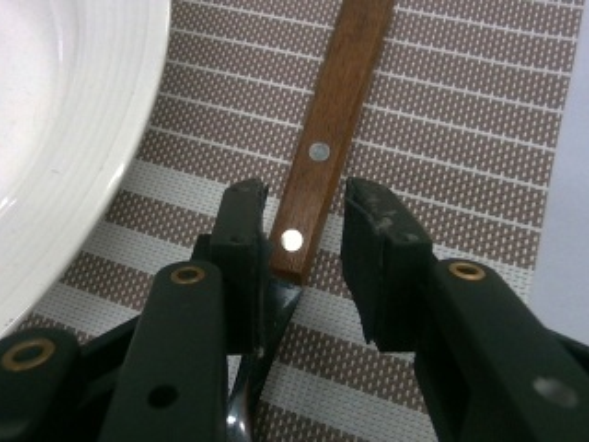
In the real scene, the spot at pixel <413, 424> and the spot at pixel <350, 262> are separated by five centimetres, point to point.
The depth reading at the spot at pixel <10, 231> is ten centimetres.
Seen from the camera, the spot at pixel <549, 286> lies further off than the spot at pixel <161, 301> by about five centimetres.
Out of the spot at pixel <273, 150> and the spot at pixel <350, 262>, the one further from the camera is the spot at pixel <273, 150>.
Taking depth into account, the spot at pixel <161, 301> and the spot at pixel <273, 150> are eight centimetres apart.
